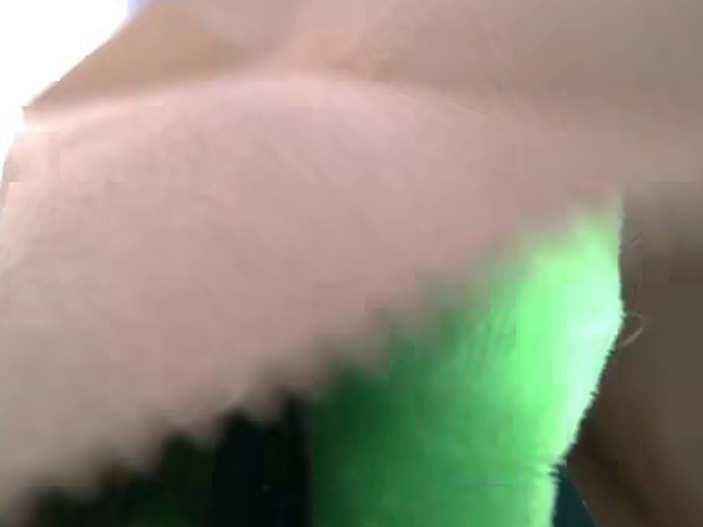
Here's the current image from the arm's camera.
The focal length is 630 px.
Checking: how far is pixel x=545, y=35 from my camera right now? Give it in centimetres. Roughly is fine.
8
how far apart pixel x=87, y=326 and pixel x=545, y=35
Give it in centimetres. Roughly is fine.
6
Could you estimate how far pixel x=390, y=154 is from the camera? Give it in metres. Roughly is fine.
0.06
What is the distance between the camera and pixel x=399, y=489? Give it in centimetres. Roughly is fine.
6
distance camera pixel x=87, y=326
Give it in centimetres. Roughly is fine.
6
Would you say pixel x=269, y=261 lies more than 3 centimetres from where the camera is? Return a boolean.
true
